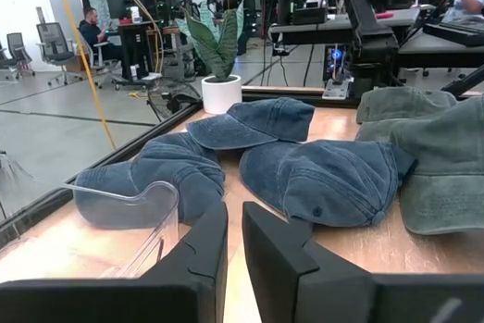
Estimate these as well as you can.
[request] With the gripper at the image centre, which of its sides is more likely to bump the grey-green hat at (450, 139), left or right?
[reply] right
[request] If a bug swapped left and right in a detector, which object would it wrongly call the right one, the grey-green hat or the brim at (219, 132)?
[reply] the brim
